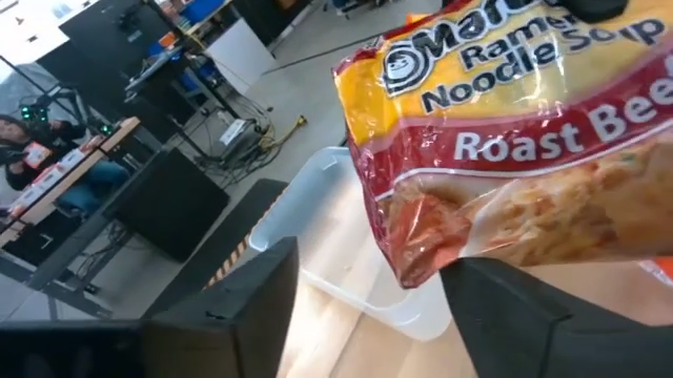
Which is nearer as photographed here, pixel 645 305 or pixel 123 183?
pixel 645 305

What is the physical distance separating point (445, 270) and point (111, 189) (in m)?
2.937

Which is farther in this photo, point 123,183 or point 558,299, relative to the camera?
point 123,183

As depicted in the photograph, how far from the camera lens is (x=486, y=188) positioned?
9.4cm

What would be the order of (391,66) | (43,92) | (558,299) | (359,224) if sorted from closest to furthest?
1. (558,299)
2. (391,66)
3. (359,224)
4. (43,92)

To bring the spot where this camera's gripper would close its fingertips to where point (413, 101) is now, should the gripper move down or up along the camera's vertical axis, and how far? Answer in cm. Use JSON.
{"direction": "up", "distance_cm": 4.7}

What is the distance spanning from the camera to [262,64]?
15.195ft

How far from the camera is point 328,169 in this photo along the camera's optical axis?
0.359m

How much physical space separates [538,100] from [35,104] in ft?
11.252

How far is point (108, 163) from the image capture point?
245.8 centimetres

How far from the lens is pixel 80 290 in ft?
8.161

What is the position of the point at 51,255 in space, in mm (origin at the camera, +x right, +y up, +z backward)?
(-1946, -429, -2271)

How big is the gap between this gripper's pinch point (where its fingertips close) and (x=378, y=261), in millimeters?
197

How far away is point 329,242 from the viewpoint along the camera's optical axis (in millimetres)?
354

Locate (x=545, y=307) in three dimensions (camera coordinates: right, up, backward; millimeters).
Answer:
(38, -21, -62)

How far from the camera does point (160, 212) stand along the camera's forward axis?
2211 mm

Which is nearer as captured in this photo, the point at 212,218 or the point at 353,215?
the point at 353,215

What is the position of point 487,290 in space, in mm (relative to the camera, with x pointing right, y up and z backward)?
(34, -23, -78)

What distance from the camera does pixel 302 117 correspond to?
9.528 feet

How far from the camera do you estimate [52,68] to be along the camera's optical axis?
2.641m

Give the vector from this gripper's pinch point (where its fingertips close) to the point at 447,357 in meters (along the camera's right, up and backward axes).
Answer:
(0.059, -0.087, -0.108)

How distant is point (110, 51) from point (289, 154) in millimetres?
1575

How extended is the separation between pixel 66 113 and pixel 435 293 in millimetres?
3375

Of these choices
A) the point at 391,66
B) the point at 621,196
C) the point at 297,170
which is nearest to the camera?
the point at 621,196

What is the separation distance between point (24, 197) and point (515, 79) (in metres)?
2.924

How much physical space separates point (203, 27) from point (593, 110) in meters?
5.031

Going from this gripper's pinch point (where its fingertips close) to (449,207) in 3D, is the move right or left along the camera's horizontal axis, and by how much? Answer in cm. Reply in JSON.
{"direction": "right", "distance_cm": 2.1}
